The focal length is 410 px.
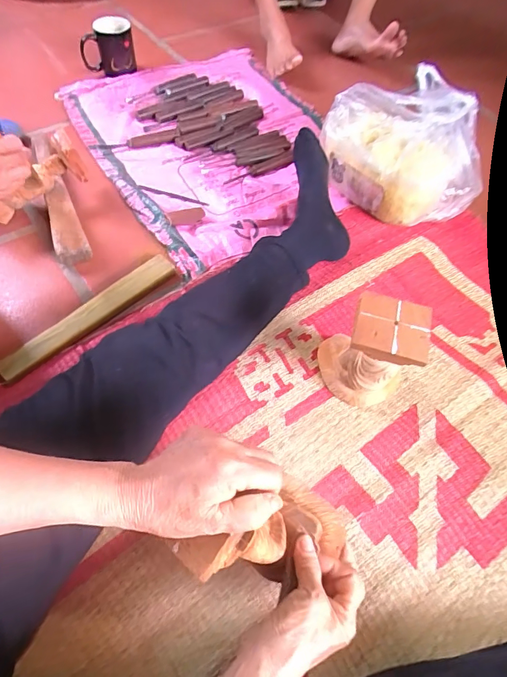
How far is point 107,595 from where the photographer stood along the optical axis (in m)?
0.433

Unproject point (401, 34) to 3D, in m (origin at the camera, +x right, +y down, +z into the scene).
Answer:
(0.321, -0.658, 0.886)

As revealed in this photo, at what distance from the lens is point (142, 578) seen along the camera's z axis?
442 mm

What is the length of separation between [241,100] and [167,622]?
944 mm

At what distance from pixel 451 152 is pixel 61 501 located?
2.328ft

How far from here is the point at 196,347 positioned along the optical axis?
0.499 meters

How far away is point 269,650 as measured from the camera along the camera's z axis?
0.320 m

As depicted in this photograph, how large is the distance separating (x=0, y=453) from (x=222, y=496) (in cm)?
16.9

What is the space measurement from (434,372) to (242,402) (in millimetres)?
280

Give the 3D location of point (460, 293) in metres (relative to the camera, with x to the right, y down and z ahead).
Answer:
(0.336, -0.072, 0.663)

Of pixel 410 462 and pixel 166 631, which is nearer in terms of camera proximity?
pixel 166 631

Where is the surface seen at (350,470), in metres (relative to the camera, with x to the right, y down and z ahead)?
(0.121, 0.165, 0.513)

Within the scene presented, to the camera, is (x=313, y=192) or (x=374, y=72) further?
(x=374, y=72)

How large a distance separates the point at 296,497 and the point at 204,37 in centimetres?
114.4

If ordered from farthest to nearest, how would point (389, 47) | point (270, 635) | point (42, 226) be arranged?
point (389, 47) > point (42, 226) > point (270, 635)

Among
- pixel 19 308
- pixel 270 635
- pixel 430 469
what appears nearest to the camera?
pixel 270 635

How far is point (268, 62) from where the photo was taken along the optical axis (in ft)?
3.278

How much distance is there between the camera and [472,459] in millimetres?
529

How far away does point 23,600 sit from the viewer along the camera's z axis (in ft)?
1.227

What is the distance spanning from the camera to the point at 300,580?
36.2 centimetres

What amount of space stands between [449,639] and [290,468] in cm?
23.5

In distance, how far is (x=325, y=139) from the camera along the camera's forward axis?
721 mm

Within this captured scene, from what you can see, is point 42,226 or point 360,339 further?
point 42,226
